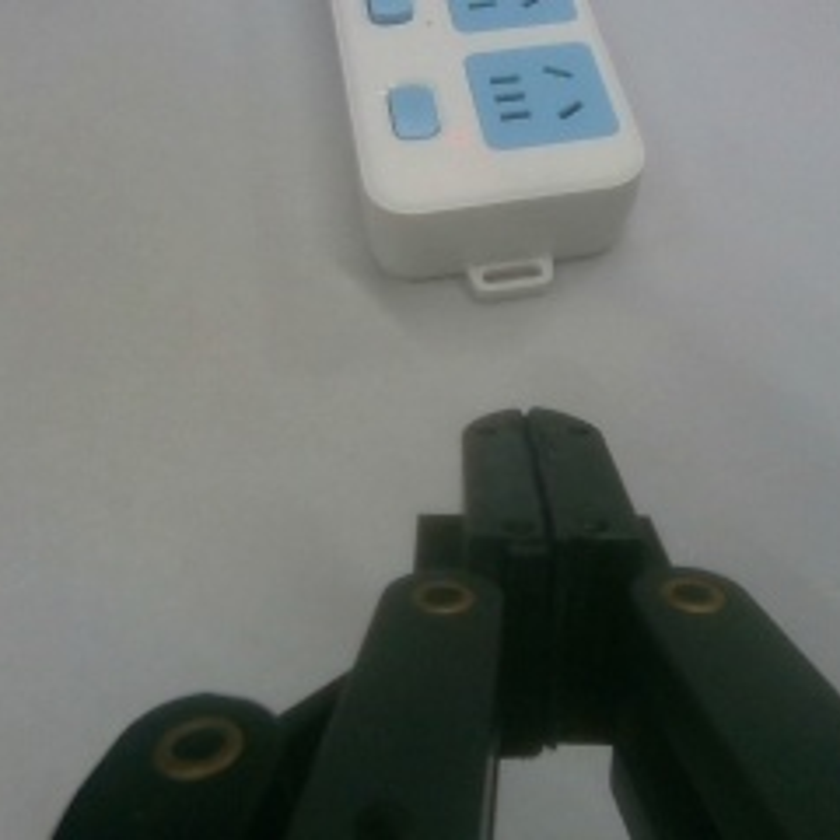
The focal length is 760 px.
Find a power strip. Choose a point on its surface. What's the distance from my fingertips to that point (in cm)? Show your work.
Where the fingertips would meet: at (516, 478), depth ≈ 11.2 cm
Power strip: at (491, 120), depth ≈ 18.9 cm
Ahead = object depth - fingertip depth = 18.9 - 11.2 = 7.7 cm
Right of the fingertips ≈ 0.0 cm
Down from the fingertips ≈ -8.4 cm
Total distance = √(ahead² + right² + down²) = √(7.7² + 0.0² + (-8.4)²) = 11.4 cm
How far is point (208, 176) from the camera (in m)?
0.216
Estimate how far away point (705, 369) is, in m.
0.193
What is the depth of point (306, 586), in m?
0.168
